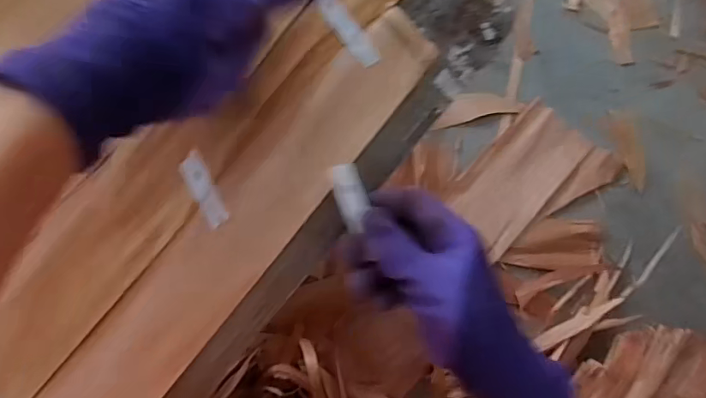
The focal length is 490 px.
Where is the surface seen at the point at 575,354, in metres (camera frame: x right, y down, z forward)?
(0.491, 0.344, 1.084)

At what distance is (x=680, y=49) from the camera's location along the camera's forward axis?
140.4 cm

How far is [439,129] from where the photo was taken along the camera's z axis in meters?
1.268

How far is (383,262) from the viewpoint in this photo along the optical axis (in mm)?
299

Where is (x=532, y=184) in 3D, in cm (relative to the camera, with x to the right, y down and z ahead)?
(46.5, -3.7, 127.1)

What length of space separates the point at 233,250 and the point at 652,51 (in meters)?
1.459

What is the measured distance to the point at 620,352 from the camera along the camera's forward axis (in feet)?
3.266

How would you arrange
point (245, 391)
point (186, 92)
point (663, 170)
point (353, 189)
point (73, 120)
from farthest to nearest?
point (663, 170), point (245, 391), point (353, 189), point (186, 92), point (73, 120)

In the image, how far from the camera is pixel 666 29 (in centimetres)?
144.2

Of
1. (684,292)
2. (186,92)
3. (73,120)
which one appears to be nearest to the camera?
(73,120)

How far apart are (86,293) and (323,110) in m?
0.195

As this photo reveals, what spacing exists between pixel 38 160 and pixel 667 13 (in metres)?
1.700

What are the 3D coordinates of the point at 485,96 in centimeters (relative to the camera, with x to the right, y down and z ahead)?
(35.4, -27.4, 131.3)

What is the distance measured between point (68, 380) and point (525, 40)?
1.300 m

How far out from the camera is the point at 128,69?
0.211m

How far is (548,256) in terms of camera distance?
1252 millimetres

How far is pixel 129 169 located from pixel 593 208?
49.83 inches

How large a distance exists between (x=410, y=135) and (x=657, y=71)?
1292 millimetres

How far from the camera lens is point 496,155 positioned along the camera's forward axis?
1.275 m

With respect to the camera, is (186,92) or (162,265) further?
(162,265)

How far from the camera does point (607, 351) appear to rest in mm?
1026

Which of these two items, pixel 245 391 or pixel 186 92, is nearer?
pixel 186 92

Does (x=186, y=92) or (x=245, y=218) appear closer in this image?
(x=186, y=92)
